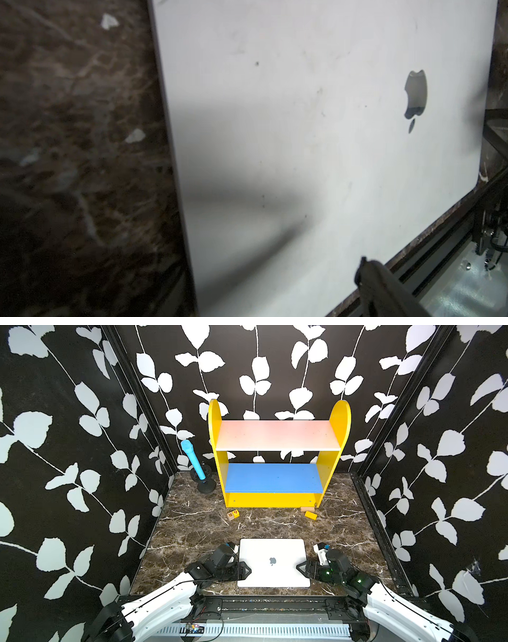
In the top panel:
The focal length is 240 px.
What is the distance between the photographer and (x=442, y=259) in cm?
25.5

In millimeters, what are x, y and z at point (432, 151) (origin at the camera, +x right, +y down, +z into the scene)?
(142, -5, 183)

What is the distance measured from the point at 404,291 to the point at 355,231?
2.95 inches

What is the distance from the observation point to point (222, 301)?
11.1 centimetres

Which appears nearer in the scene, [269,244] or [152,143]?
[152,143]

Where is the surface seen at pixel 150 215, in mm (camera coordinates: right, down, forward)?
(-36, 18, 91)

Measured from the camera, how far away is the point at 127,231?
8.9 centimetres

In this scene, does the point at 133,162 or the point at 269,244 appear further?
the point at 269,244

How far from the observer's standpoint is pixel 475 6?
17.9cm

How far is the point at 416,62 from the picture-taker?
14.5cm

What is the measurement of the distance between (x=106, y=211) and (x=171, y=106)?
0.123ft

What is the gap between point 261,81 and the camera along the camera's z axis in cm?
9.1

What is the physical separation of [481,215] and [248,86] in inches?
14.24

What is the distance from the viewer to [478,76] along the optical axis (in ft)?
0.693

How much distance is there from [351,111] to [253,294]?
0.096 metres

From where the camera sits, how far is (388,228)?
0.554ft

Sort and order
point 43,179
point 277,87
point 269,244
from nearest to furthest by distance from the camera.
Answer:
point 43,179, point 277,87, point 269,244

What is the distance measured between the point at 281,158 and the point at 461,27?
0.632ft

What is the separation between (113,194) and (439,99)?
0.214 meters

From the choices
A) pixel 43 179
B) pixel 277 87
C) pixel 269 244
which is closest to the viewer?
pixel 43 179

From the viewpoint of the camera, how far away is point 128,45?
0.250 feet

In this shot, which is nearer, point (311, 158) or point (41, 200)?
point (41, 200)

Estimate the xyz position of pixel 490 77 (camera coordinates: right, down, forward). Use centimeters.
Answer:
(27.9, -8.9, 25.5)
